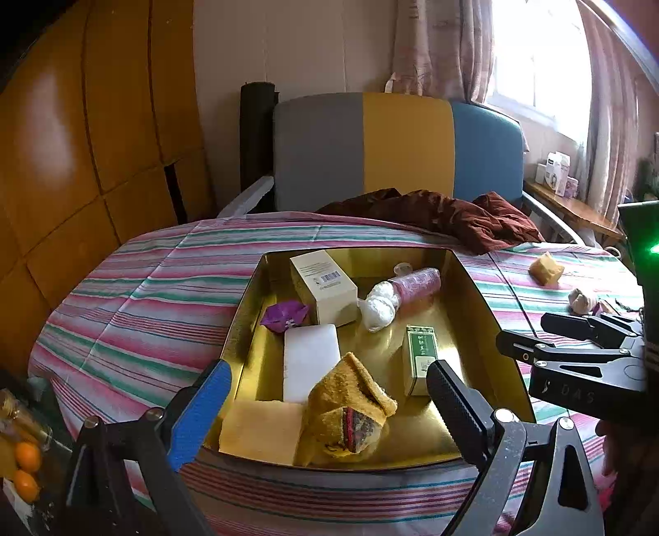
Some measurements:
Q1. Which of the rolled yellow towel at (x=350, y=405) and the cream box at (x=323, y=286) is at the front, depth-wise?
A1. The rolled yellow towel, I think.

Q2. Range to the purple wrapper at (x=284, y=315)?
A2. Maybe 27.1 cm.

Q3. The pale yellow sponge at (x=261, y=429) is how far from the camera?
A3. The depth is 17.2 cm.

